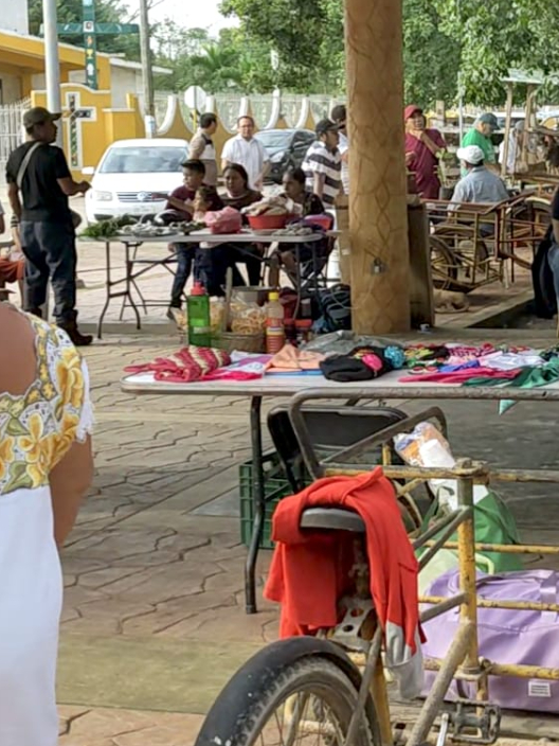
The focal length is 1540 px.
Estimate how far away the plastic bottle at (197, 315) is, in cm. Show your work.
Edges: (198, 282), (200, 347)
Actual size ≈ 29.3 cm
Size in the image = √((200 − 198)² + (347 − 282)²) = 65 px
Distance = focal length × actual size ÷ size in the image = 1540 × 29.3 ÷ 65 = 694.2 cm
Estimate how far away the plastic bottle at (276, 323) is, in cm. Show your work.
Edges: (273, 292), (275, 354)
Actual size ≈ 27.7 cm
Size in the image = √((275 − 273)² + (354 − 292)²) = 62 px
Distance = focal length × actual size ÷ size in the image = 1540 × 27.7 ÷ 62 = 688.0 cm
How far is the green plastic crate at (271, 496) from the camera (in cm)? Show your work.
Edges: (267, 453), (267, 549)
Actual size ≈ 38.2 cm
Size in the image = 549 − 453 = 96 px
Distance = focal length × actual size ÷ size in the image = 1540 × 38.2 ÷ 96 = 612.8 cm
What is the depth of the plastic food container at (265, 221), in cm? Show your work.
Edges: (245, 219), (292, 219)
Actual size ≈ 36.1 cm
Size in the image = 292 − 245 = 47 px
Distance = focal length × actual size ÷ size in the image = 1540 × 36.1 ÷ 47 = 1182.9 cm
